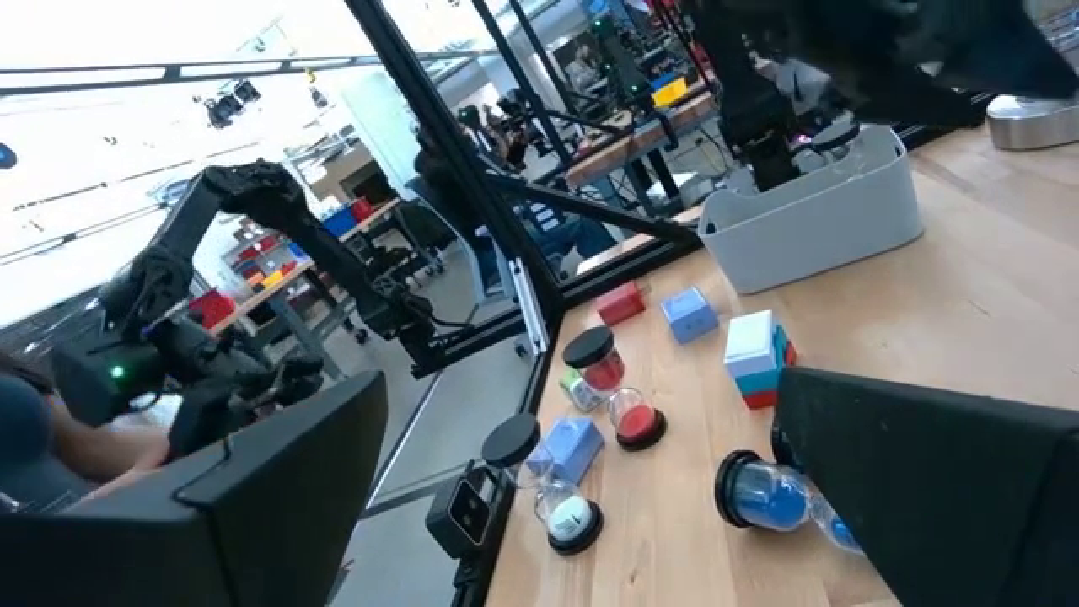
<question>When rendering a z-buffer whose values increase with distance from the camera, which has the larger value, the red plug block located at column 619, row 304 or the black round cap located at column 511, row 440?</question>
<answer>the red plug block</answer>
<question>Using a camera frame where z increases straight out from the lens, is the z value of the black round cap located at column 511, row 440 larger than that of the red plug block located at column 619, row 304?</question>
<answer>no</answer>
